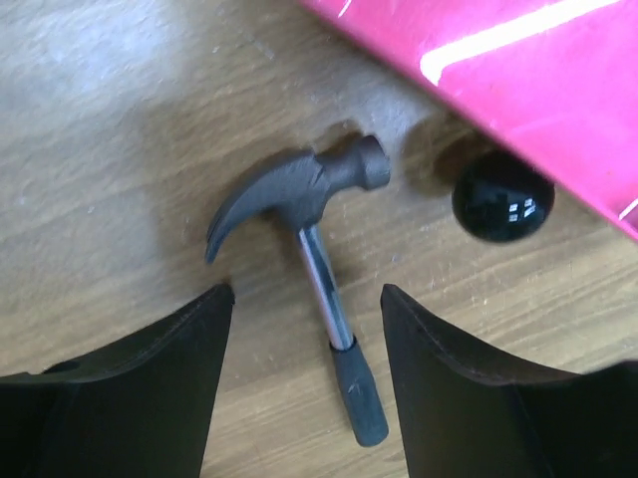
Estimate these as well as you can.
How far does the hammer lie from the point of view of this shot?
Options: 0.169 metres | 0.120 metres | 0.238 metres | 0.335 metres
0.120 metres
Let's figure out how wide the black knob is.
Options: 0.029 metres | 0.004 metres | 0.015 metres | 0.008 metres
0.029 metres
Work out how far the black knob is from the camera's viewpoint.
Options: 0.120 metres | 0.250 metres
0.120 metres
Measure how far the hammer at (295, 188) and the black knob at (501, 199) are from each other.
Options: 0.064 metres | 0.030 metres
0.064 metres
